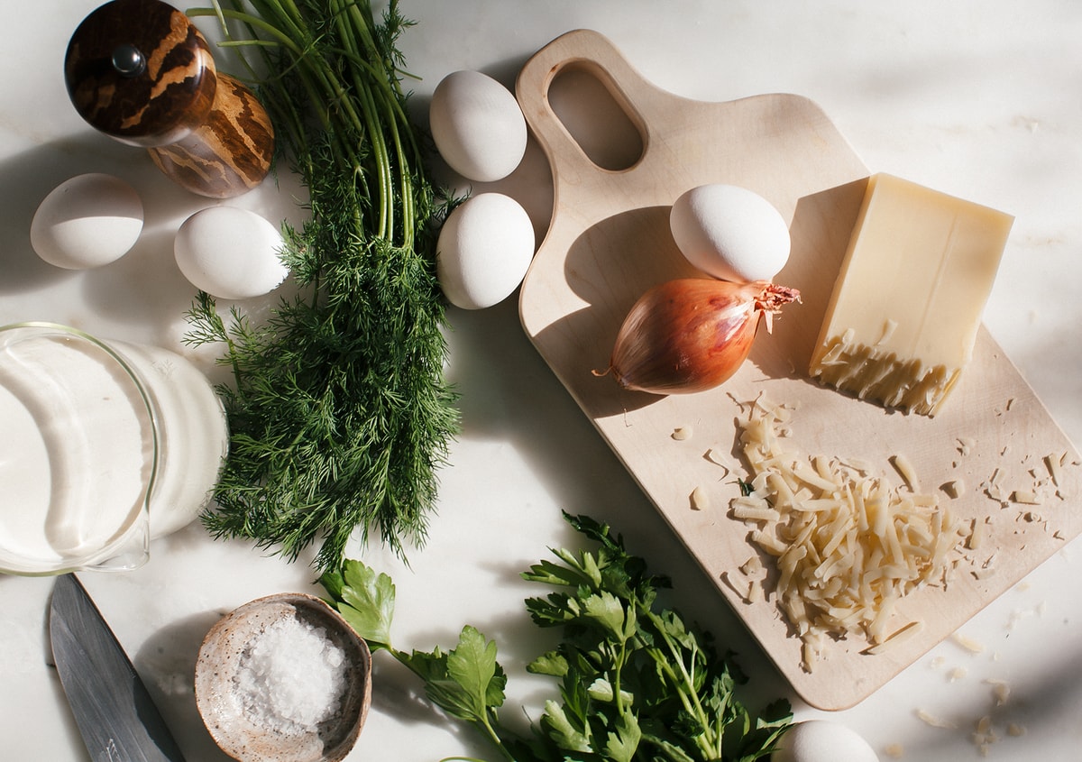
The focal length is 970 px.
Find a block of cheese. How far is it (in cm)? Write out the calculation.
Position in the image: (909, 295)
Opposite edges: (870, 399), (946, 195)
Apparent size = sqrt((946 - 870)^2 + (399 - 195)^2) = 218 px
Actual size ≈ 10.0 cm
Depth = focal length * actual size / apparent size = 970 * 10.0 / 218 = 44.5 cm
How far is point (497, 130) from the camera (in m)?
0.429
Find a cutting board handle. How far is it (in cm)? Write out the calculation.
Position in the image: (613, 81)
Opposite edges: (555, 39), (618, 174)
Apparent size = sqrt((618 - 555)^2 + (174 - 39)^2) = 149 px
Actual size ≈ 7.1 cm
Depth = focal length * actual size / apparent size = 970 * 7.1 / 149 = 46.2 cm
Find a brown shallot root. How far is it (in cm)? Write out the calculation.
Position in the image: (692, 333)
Opposite edges: (595, 373), (794, 289)
Apparent size = sqrt((794 - 595)^2 + (373 - 289)^2) = 216 px
Actual size ≈ 9.6 cm
Depth = focal length * actual size / apparent size = 970 * 9.6 / 216 = 43.1 cm
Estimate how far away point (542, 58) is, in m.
0.457
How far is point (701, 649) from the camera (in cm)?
45.6
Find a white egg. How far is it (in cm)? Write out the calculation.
Position in the image: (730, 233)
Opposite edges: (673, 206), (788, 259)
Apparent size = sqrt((788 - 673)^2 + (259 - 206)^2) = 127 px
Actual size ≈ 5.6 cm
Depth = focal length * actual size / apparent size = 970 * 5.6 / 127 = 42.8 cm
